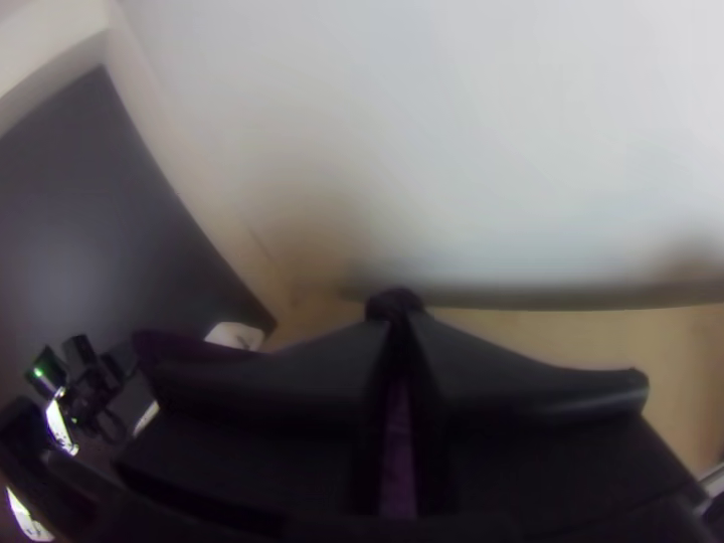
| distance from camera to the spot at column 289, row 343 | 81.7 centimeters |
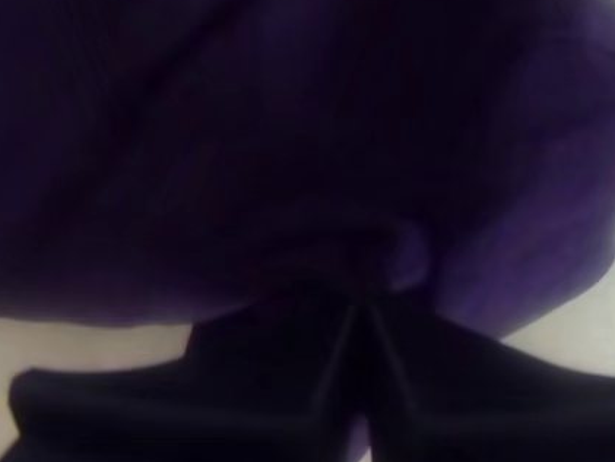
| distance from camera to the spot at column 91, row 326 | 17.7 centimeters |
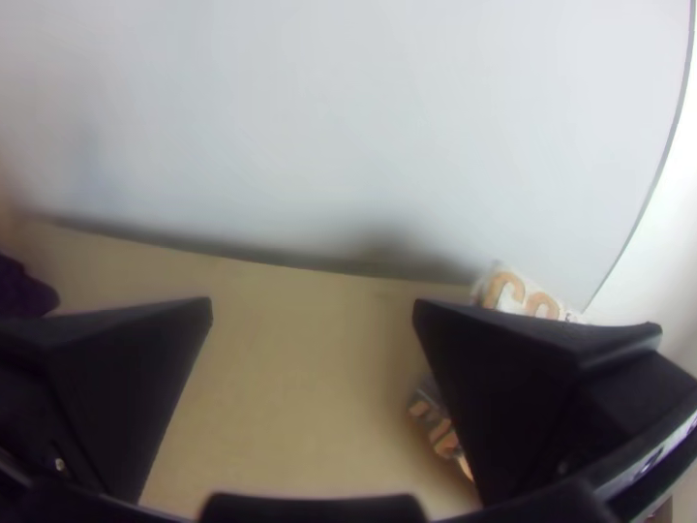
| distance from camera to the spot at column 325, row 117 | 50.3 centimeters |
